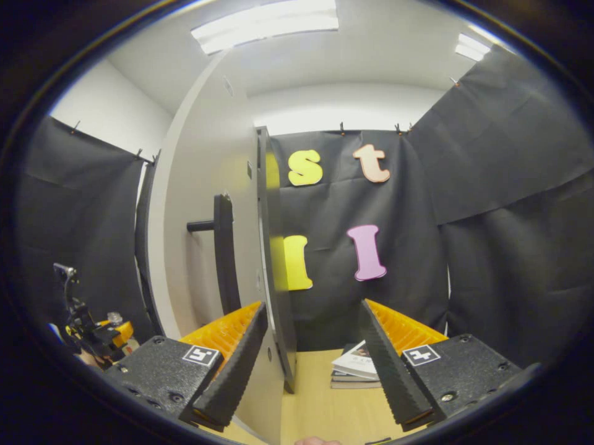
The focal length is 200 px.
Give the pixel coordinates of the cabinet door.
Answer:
[205,204]

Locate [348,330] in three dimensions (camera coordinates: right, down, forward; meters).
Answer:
(0.232, 0.571, 0.774)

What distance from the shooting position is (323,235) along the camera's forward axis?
923 millimetres

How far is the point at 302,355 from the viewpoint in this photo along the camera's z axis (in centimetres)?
58.5

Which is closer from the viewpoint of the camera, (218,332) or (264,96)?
(218,332)

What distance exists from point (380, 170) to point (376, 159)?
82mm

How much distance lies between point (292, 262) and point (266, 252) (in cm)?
49.2

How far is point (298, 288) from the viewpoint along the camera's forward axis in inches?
33.48

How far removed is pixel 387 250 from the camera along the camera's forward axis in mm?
814

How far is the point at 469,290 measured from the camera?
21.54 inches

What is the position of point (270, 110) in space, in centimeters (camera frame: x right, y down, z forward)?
(-21.4, -94.9, 126.2)

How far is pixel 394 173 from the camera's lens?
889 millimetres

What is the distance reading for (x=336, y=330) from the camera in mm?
784

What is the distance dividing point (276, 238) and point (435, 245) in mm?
729

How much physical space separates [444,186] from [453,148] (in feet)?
0.684

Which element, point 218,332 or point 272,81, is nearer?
point 218,332

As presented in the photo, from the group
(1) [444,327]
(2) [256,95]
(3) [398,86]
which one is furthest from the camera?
(2) [256,95]

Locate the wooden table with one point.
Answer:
[316,408]

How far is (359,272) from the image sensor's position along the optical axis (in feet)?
2.649
